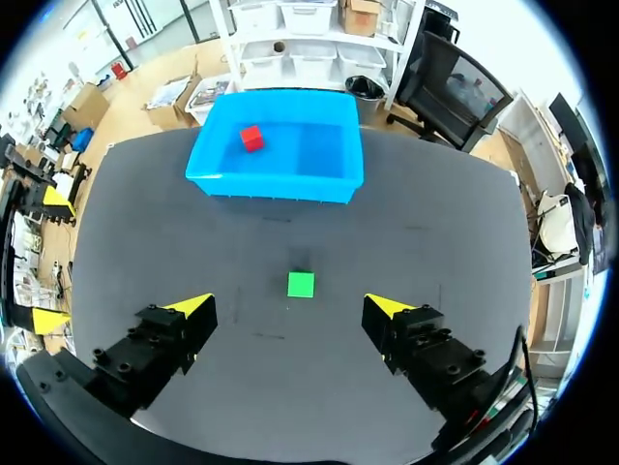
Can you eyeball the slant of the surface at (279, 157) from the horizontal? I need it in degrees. around 1 deg
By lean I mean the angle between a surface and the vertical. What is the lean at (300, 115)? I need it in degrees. around 6 deg
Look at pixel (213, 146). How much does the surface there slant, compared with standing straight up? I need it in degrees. around 4 deg
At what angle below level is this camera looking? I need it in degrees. around 76 deg
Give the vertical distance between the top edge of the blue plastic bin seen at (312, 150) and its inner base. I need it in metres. around 0.070 m
